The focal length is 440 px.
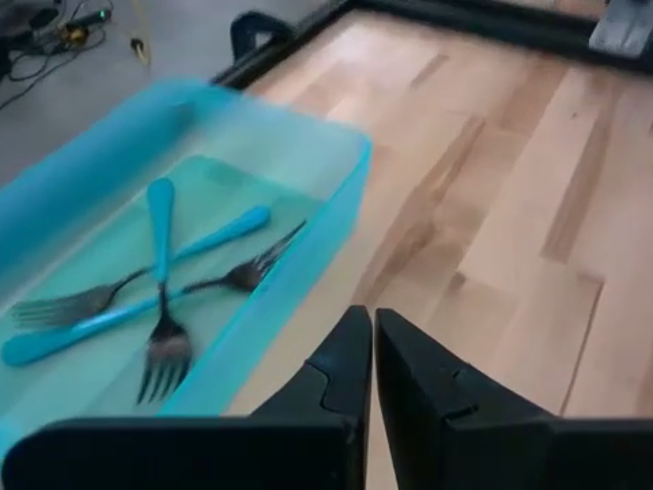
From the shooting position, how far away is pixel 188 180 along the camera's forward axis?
36.3 cm

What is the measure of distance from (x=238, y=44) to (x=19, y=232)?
0.31m

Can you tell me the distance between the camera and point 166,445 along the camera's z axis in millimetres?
35

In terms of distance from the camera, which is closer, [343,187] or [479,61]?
[343,187]

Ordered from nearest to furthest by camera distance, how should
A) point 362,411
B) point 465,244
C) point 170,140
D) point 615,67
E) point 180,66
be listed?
point 362,411 → point 465,244 → point 170,140 → point 615,67 → point 180,66

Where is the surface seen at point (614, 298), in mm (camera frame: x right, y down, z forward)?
(184, 34, 277)

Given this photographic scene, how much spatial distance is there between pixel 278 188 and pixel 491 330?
0.19m

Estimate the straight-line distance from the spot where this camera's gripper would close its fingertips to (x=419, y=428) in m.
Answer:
0.04

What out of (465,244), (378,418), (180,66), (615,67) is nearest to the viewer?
(378,418)

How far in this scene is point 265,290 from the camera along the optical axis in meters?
0.22

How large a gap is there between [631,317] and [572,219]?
8.3 centimetres

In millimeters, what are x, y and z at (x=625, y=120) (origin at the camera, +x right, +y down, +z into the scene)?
(271, -113, 395)

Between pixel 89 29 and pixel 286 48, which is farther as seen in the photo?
pixel 89 29

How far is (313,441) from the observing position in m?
0.04

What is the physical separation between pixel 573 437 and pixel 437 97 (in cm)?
43.4

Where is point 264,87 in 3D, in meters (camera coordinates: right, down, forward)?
(-0.063, -0.159, 0.449)

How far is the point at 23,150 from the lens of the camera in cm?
181.3

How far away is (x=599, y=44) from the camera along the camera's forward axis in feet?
1.47

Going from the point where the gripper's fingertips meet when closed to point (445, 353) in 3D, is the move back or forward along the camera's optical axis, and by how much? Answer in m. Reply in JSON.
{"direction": "back", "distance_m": 0.030}

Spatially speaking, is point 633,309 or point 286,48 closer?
point 633,309

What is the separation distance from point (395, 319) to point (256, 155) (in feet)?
0.94

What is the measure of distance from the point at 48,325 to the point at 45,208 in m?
0.08

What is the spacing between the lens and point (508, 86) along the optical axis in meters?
0.44

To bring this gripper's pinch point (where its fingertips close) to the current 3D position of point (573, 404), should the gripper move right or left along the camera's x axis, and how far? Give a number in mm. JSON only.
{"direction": "right", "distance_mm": 123}

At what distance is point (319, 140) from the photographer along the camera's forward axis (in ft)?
1.03

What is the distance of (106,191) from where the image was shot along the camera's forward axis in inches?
13.34

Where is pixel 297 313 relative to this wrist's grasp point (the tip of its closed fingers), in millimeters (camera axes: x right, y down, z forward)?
(-30, 23, 171)
